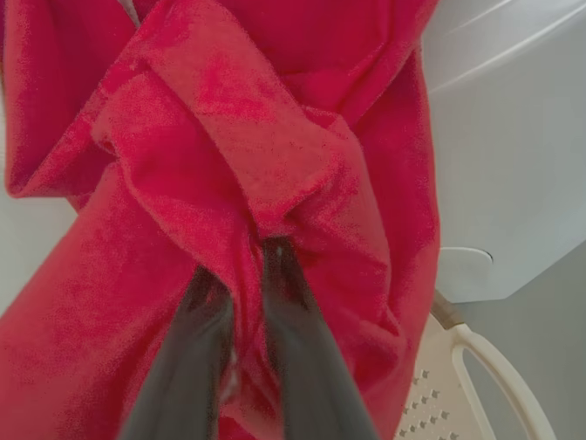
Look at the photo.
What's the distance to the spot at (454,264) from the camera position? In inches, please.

11.8

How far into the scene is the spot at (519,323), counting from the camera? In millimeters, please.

407

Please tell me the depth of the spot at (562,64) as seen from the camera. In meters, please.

0.148

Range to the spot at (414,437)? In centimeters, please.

27.7

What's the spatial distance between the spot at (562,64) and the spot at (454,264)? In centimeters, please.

17.4

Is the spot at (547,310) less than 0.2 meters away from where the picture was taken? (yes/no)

no

